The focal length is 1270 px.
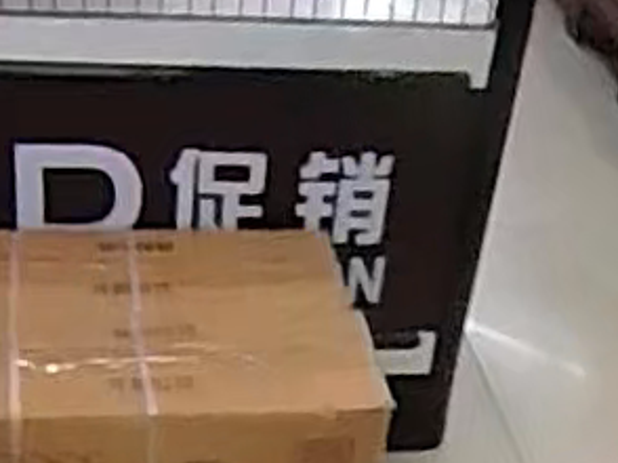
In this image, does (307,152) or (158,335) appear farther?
(307,152)

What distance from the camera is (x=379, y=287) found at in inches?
71.18

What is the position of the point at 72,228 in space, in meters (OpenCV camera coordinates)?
(-0.302, -0.004, 1.629)

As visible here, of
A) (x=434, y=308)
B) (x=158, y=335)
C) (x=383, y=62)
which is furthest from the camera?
(x=434, y=308)

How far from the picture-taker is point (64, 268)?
5.074 ft

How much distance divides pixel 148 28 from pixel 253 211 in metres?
0.291

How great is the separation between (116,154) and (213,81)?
157mm

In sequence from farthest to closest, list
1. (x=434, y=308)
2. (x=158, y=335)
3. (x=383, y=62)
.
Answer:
(x=434, y=308)
(x=383, y=62)
(x=158, y=335)

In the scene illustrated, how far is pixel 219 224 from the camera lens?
5.610 ft

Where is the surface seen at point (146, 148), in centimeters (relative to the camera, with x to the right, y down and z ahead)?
(-20.7, -10.5, 162.8)

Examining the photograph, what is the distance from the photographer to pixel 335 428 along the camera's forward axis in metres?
1.419

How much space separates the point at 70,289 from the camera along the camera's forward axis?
1514 mm

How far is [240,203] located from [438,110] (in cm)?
28.6

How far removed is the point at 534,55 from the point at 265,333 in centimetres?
150.1

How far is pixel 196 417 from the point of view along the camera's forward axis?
4.595 ft

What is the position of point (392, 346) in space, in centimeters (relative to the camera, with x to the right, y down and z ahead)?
(12.2, 16.9, 187.4)

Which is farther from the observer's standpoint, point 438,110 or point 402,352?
point 402,352

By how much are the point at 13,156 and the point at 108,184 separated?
126 millimetres

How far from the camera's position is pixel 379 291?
1.814 m

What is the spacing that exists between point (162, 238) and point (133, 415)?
305 mm

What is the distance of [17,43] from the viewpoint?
5.012 feet

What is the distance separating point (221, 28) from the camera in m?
1.562
